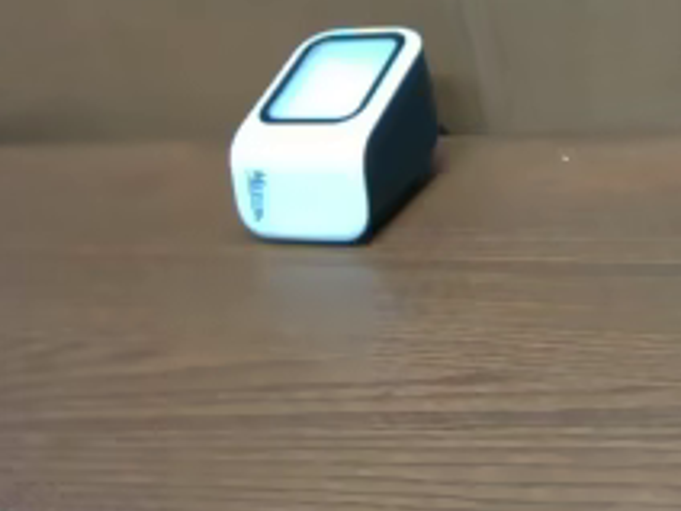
**Let me know the depth of the spot at column 383, row 62. Report lengths in centimeters.**
About 61.4 cm

**The spot at column 444, row 496 and the spot at column 544, row 261: which one is nearer to the camera?**
The spot at column 444, row 496

**I'm trying to tell which is farther from the camera, the spot at column 281, row 194 or the spot at column 631, row 396.**
The spot at column 281, row 194

**Let me know the depth of the spot at column 377, row 1. Report lengths in centimeters.**
About 69.7 cm

**How far does the spot at column 480, row 152 lie from the point of view of this shot (centimeters)?**
About 67.0 cm

**From the spot at column 480, row 152, how far is the spot at column 544, row 261 (centimeters)?**
About 16.1 cm

